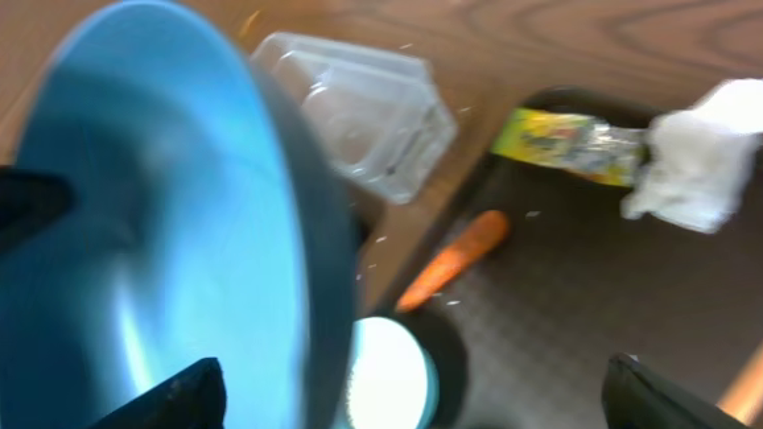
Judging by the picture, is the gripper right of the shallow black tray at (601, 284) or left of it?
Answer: Left.
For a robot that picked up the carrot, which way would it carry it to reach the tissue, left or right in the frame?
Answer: Right.
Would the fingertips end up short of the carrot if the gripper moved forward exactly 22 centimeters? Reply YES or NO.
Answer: YES.
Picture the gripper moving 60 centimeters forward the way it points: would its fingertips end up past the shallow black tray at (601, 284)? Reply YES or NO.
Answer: YES.
